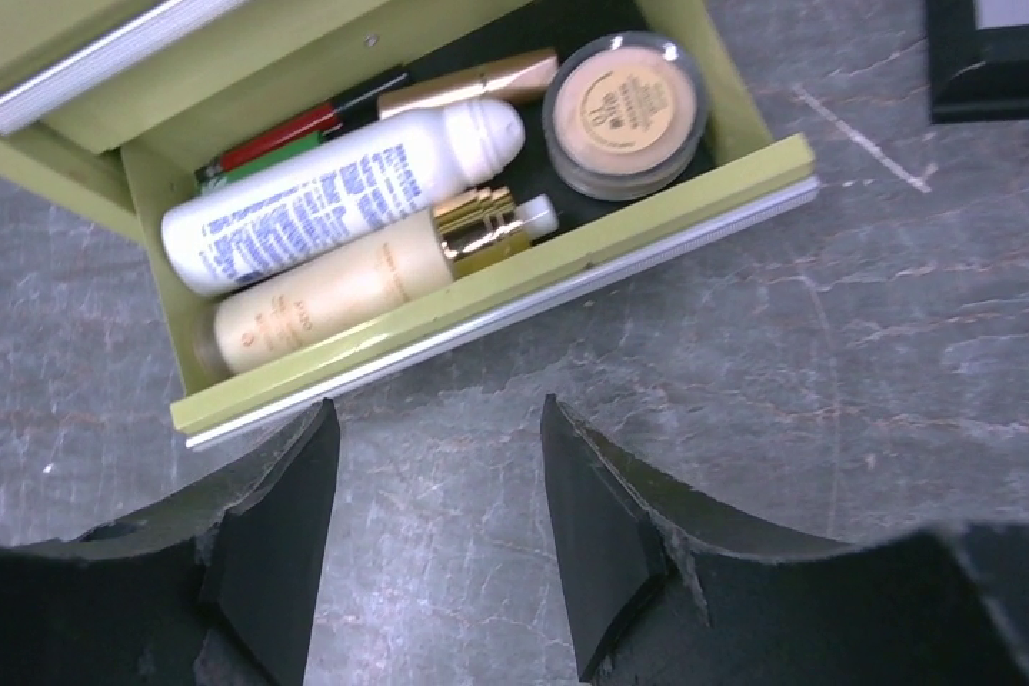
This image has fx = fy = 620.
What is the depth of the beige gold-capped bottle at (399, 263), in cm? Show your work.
Real span ≈ 15.5 cm
Endpoints: (198, 352), (547, 198)
Span in pixels = sqrt((547 - 198)^2 + (352 - 198)^2) = 381 px
Depth = focal length * real span / span in pixels = 620 * 15.5 / 381 = 25.2 cm
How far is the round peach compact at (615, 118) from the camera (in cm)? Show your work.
Real span ≈ 6.2 cm
Endpoints: (545, 133), (707, 99)
Span in pixels = sqrt((707 - 545)^2 + (133 - 99)^2) = 166 px
Depth = focal length * real span / span in pixels = 620 * 6.2 / 166 = 23.2 cm
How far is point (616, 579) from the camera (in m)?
0.09
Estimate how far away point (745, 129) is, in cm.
22.4
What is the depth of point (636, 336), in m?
0.26
